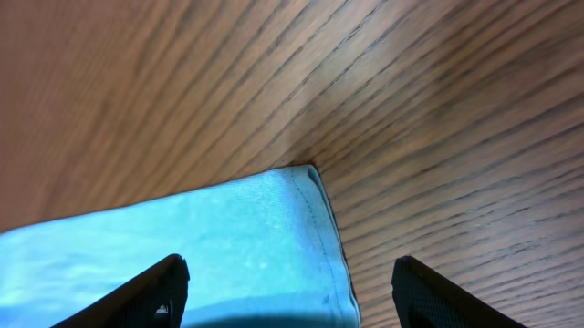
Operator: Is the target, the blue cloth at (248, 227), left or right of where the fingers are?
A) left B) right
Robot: A)
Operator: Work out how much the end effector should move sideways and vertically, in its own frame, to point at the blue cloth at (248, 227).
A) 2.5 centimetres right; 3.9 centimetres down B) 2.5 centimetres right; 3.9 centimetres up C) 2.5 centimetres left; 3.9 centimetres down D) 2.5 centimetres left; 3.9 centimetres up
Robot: C)
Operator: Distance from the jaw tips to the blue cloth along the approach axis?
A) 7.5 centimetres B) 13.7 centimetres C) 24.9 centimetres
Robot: A)
